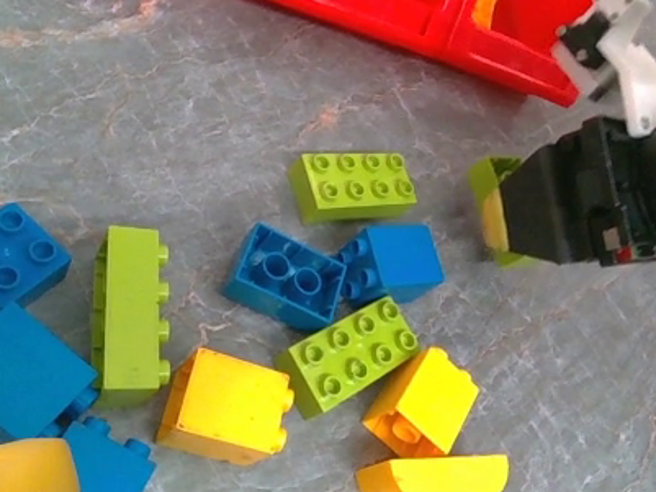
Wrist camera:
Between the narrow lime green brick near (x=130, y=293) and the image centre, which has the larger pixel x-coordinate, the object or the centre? the centre
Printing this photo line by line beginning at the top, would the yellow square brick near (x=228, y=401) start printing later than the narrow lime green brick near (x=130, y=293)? yes
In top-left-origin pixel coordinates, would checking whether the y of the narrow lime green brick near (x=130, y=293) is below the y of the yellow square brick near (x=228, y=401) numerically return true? yes
